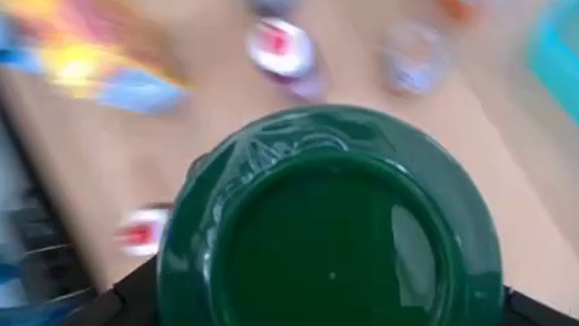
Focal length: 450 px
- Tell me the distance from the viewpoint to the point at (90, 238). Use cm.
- 37.2 centimetres
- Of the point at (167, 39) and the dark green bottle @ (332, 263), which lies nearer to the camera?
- The dark green bottle @ (332, 263)
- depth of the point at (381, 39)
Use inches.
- 13.5 inches
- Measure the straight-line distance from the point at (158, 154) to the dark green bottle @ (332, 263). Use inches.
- 12.8 inches
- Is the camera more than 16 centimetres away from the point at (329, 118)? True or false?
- False
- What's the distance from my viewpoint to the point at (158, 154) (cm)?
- 36.5 centimetres
